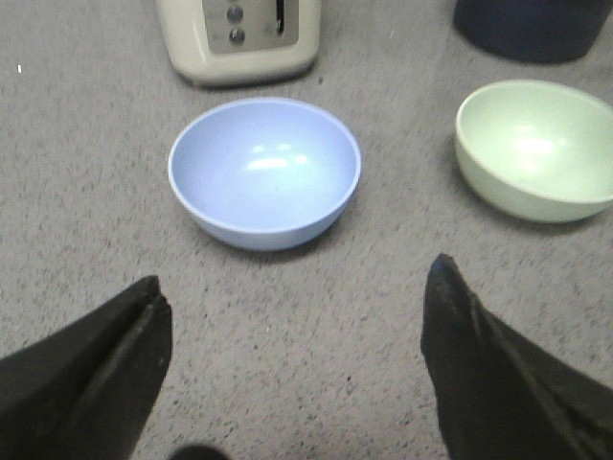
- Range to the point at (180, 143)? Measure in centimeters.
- 34 cm
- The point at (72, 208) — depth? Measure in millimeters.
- 367 mm
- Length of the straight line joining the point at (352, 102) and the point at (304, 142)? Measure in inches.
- 4 in
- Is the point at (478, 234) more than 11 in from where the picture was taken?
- yes
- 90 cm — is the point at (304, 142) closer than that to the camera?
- yes
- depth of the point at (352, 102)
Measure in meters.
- 0.46 m
